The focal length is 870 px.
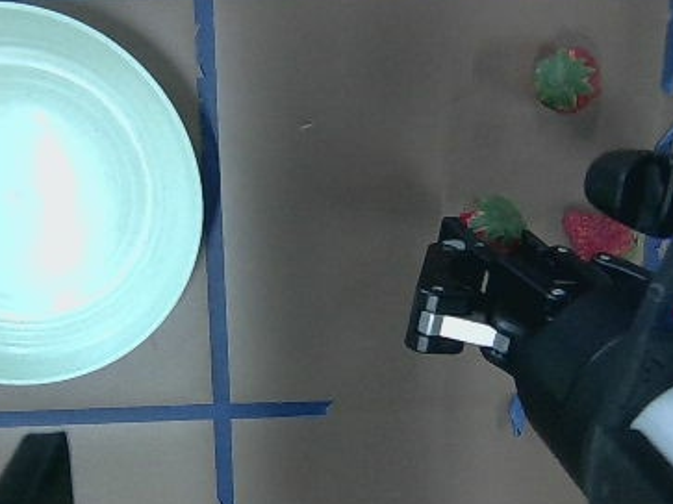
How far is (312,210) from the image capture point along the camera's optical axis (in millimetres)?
467

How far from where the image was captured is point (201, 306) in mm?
478

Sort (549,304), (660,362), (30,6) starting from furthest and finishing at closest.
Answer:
(30,6) → (549,304) → (660,362)

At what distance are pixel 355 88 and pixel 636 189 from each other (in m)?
0.202

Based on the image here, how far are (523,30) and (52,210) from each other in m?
0.260

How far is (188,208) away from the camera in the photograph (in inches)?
17.41

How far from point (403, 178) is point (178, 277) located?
13.0 cm

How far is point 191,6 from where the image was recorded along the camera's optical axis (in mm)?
429

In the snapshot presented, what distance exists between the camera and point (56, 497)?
0.131m

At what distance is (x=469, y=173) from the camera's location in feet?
1.535

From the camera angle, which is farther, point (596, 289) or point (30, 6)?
point (30, 6)

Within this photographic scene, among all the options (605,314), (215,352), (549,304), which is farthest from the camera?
(215,352)

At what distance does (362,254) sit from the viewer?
1.566 ft

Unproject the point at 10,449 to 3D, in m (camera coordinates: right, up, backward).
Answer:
(-0.190, -0.116, -0.495)

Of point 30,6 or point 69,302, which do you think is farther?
point 69,302

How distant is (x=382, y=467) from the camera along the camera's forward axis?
1.704ft

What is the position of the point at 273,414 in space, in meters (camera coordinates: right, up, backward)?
(-0.037, -0.094, -0.503)

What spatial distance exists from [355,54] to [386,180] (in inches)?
2.70

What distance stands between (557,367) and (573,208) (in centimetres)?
20.3

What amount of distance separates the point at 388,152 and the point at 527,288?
0.151m

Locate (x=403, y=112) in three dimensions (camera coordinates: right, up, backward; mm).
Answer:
(34, 73, -455)

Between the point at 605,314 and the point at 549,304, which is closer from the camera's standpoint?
the point at 605,314

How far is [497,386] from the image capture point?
20.01 inches
